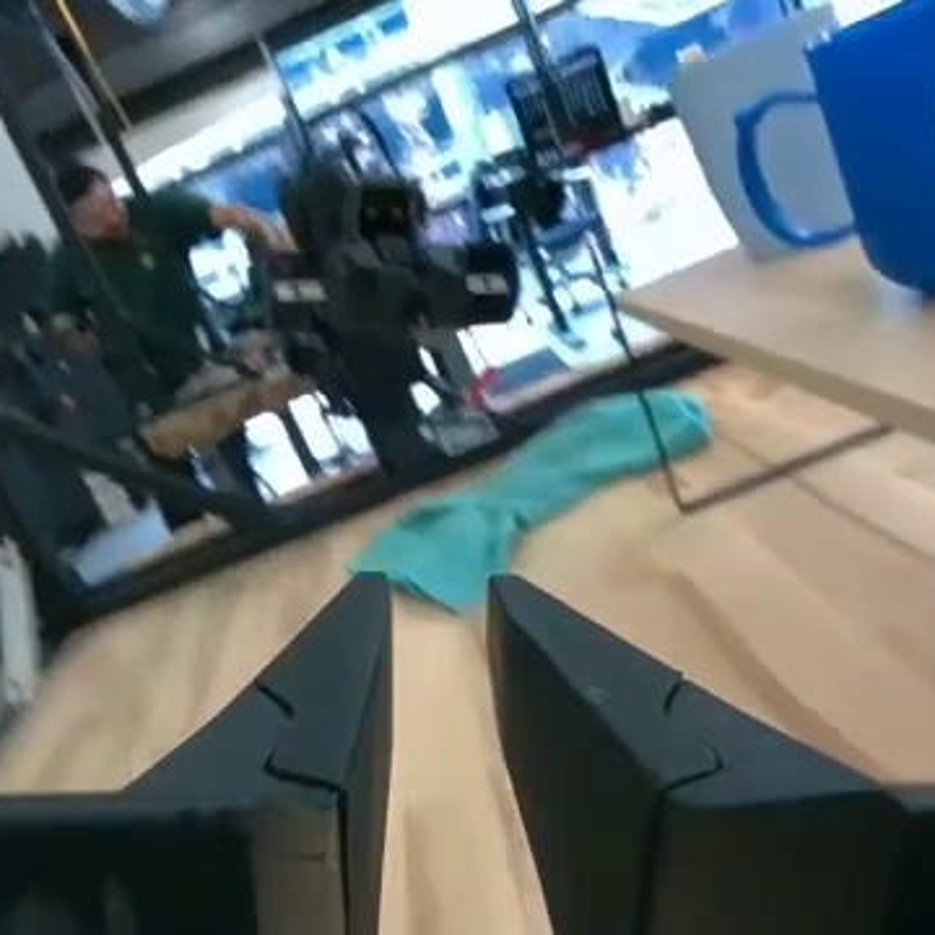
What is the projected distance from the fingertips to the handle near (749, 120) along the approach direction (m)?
0.250
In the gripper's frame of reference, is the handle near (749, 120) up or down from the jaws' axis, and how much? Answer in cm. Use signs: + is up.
6.6
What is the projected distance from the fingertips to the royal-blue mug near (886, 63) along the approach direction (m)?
0.176
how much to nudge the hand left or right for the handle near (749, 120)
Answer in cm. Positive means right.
13.1
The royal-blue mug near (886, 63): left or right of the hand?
right
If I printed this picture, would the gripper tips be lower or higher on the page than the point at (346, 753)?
higher
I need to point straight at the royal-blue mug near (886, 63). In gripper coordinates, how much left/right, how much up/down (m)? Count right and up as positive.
0.139, 0.080
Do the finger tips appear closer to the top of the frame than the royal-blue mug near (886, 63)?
no
